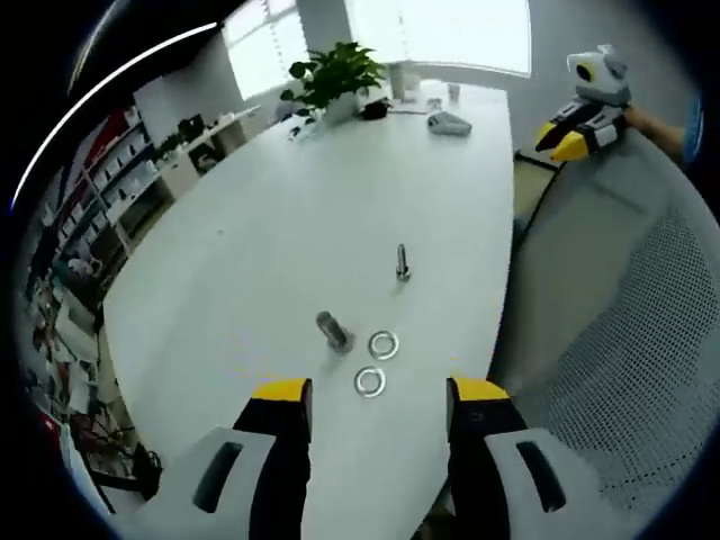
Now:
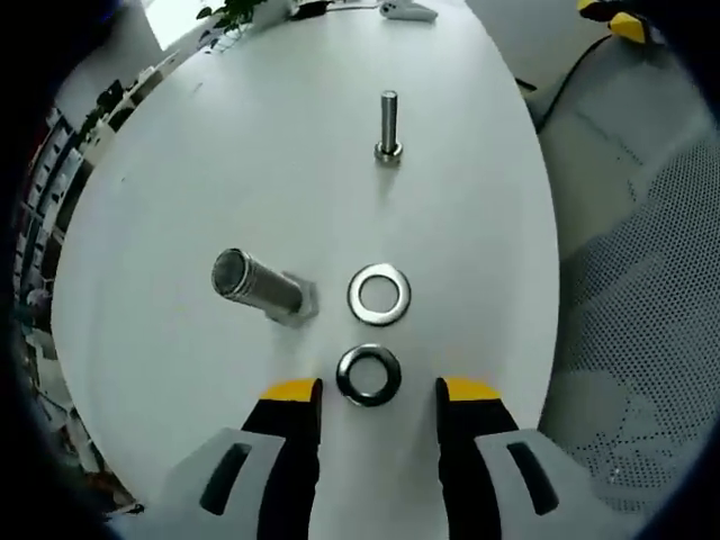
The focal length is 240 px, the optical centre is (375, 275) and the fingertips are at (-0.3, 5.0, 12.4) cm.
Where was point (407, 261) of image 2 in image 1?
[406, 335]
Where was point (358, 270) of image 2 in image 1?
[375, 333]
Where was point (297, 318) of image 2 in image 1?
[342, 350]
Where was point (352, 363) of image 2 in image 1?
[362, 378]
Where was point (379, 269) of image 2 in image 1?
[387, 334]
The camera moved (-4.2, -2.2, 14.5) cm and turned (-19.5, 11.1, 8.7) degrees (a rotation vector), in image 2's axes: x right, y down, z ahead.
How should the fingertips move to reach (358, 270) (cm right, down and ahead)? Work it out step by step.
In image 1: (375, 333)
Lens distortion: small
Without the rotation = (375, 333) rotated by (19.5, -11.1, -8.7) degrees = (331, 253)
Shift in x = 331 - 358 = -27 px
Pixels from centre = 331 - 375 = -44 px
Depth = (focal length * move right - pixels from centre * move ahead) / shift = (240 * (-4.2) - (-44) * 14.5) / (-27) = (-1008 - (-638)) / (-27) = -370 / (-27) = 13.7 cm
Right of the camera = (x - centre x) * depth / focal length = (358 - 375) * 13.7 / 240 = -1.0 cm
Down from the camera = (y - centre y) * depth / focal length = (270 - 275) * 13.7 / 240 = -0.3 cm
From the fingertips = (right, down, depth) - fingertips = (-1.0, -0.3, 13.7) - (-0.3, 5.0, 12.4) = (-0.7, -5.3, 1.3) cm
If I closed now, would that point be between the fingertips? no
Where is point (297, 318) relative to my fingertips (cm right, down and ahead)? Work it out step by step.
In image 1: (342, 350)
Lens distortion: too large to triangulate
Estimated depth ~ 14.0 cm
Right of the camera ~ -4.8 cm
Down from the camera ~ 2.7 cm
From the fingertips = (right, down, depth) - fingertips = (-4.8, 2.7, 14.0) - (-0.3, 5.0, 12.4) = (-4.5, -2.3, 1.6) cm
If I closed now, would that point be between the fingertips? no
